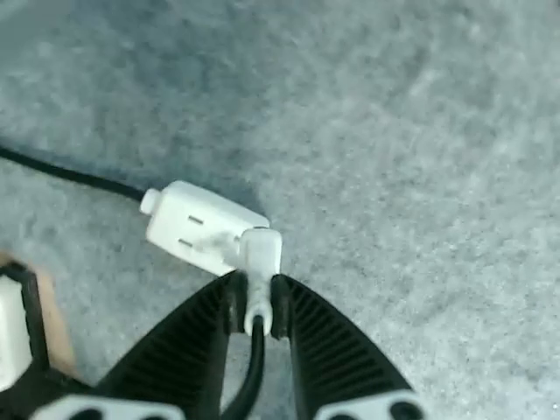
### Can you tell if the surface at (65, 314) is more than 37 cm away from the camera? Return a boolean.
False

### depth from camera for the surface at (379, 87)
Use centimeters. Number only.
16.5

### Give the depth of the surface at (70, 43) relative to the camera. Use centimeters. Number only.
16.2

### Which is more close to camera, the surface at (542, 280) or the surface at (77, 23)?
surface at (77, 23)

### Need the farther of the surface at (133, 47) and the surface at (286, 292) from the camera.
surface at (133, 47)

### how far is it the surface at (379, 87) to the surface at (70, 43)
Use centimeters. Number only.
12.9

